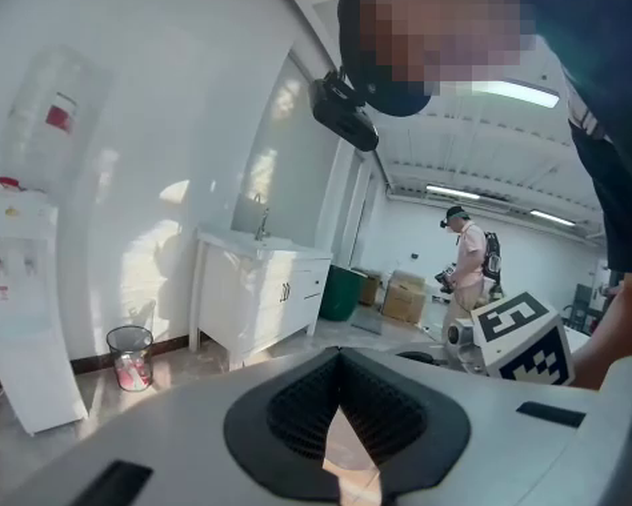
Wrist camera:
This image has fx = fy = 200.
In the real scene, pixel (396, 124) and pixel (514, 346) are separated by three hundred thirty-four centimetres, point to point.
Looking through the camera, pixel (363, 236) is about four hundred forty-six centimetres away.
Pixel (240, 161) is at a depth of one hundred thirty-four centimetres.
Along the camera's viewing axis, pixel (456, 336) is fifteen centimetres out.
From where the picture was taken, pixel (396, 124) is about two hundred fifty-five centimetres away.
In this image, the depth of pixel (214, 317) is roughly one hundred sixteen centimetres.
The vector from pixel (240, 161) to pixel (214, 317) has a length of one hundred six centimetres.
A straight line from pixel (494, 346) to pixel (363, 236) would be four hundred forty-seven centimetres long.
